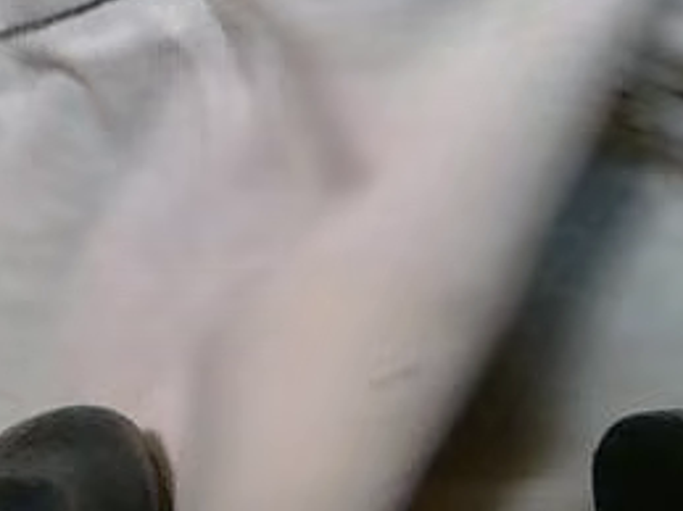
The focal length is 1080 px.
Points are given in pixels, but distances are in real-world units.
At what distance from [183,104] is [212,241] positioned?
0.02 m

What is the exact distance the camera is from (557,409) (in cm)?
10.6

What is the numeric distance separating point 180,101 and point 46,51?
20 millimetres

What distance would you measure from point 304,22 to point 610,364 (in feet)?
0.14

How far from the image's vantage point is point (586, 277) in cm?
10.2

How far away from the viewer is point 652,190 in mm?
99

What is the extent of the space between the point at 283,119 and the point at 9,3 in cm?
4.2

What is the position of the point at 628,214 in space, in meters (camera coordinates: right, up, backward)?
(0.026, 0.003, -0.100)

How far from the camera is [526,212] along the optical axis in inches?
3.63

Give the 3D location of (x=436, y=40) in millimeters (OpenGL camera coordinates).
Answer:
(8, 18, -94)

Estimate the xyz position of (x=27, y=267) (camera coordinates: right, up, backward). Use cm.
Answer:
(-3.7, -0.2, -12.4)

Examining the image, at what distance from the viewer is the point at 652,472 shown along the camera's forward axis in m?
0.09

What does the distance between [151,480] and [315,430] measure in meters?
0.01

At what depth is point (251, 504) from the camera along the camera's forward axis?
83 mm

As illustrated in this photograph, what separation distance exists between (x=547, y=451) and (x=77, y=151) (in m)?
0.06

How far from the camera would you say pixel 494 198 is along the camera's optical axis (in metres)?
0.09

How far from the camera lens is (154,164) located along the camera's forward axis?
0.12 m

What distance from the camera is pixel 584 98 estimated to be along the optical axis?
0.304 ft
